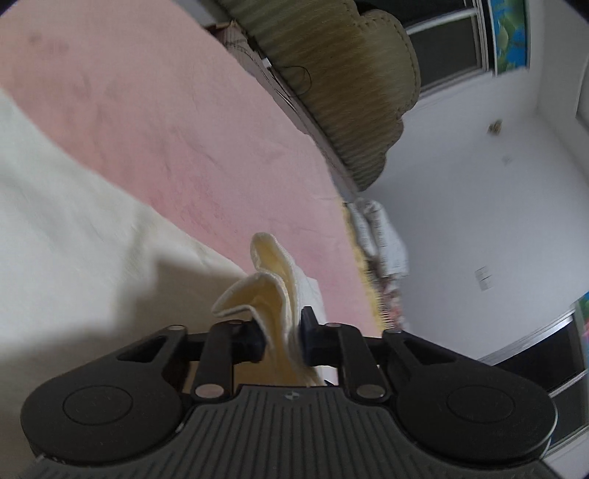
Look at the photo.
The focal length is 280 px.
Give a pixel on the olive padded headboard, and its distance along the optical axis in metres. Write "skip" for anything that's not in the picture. 350,85, 1.52 meters
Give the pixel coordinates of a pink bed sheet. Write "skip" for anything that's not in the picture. 166,122
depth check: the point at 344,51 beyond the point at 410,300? Nope
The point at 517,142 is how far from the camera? Around 1.80 meters
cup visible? Nope
